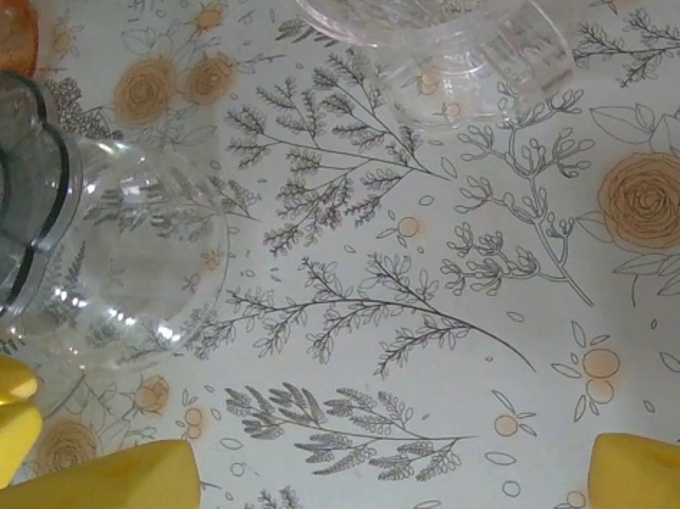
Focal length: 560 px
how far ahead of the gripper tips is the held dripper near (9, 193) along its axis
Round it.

Something like 9cm.

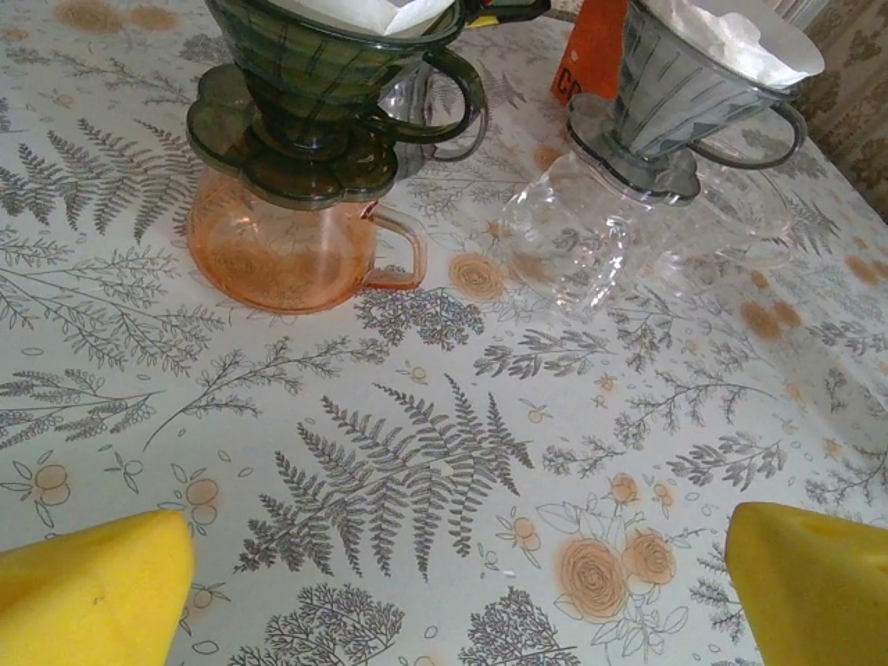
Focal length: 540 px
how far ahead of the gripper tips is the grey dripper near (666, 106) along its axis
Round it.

Something like 23cm.

